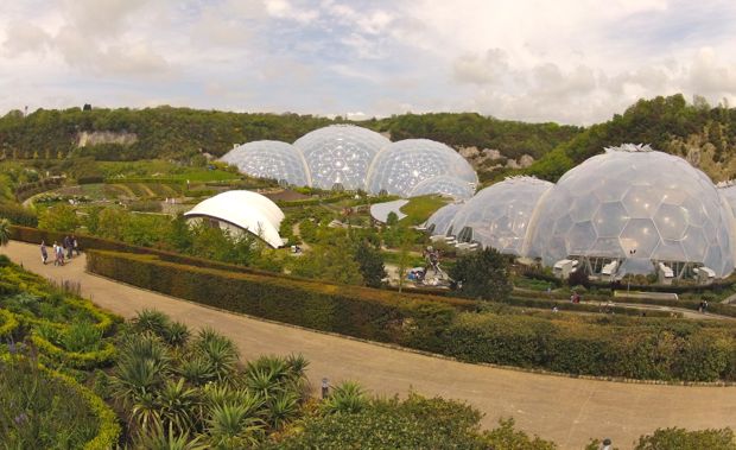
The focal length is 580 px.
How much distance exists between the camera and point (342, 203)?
61.4 m

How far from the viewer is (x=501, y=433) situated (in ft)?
27.4

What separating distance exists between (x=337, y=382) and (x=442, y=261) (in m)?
22.1

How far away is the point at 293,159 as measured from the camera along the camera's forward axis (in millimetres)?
75125

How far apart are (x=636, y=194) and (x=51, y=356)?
28131mm

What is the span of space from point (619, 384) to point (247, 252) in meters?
16.1

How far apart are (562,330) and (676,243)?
60.6 ft

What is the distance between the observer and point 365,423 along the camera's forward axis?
26.0 feet

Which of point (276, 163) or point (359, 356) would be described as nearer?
point (359, 356)

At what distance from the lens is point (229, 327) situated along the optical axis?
17.2 meters

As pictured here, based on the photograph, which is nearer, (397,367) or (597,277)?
(397,367)

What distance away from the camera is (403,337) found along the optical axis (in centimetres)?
1572

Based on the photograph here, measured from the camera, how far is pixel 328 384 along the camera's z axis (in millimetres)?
11578

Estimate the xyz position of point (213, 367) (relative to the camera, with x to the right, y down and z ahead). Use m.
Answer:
(-2.95, 2.72, 11.14)

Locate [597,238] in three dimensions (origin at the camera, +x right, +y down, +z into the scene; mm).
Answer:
(11891, 676, 30234)

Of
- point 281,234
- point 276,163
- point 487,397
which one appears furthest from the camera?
point 276,163

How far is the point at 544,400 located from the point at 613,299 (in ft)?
52.7

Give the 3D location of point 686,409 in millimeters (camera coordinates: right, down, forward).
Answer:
(6698, 3867, 12273)

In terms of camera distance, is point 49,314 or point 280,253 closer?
point 49,314

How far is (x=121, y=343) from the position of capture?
12.4 m

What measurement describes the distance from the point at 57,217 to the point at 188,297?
15652 mm

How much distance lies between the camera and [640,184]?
3086cm

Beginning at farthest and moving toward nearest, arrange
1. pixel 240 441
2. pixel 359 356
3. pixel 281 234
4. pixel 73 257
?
pixel 281 234 → pixel 73 257 → pixel 359 356 → pixel 240 441
